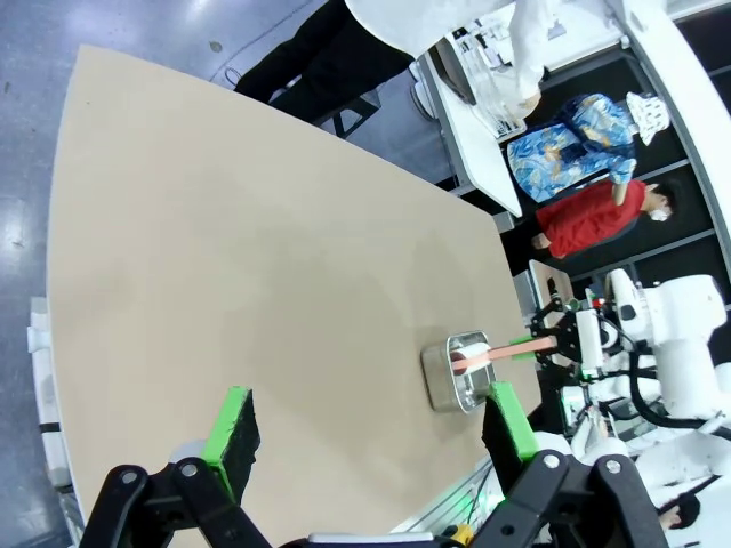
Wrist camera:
The depth of the point at <165, 384> is 31.7 centimetres.
The range from the camera to the point at <210, 77> is 156.1 centimetres.
Looking through the camera, the point at <442, 206> is about 92.9 centimetres away.
The scene depth at the point at <326, 365> is 48.1 centimetres.
From the viewpoint of this photo, the point at <682, 77> is 296.7 centimetres away.
The scene depth at the point at <701, 234> is 308.6 centimetres.
The z-distance from the camera to the point at <23, 332> is 78.5 centimetres.
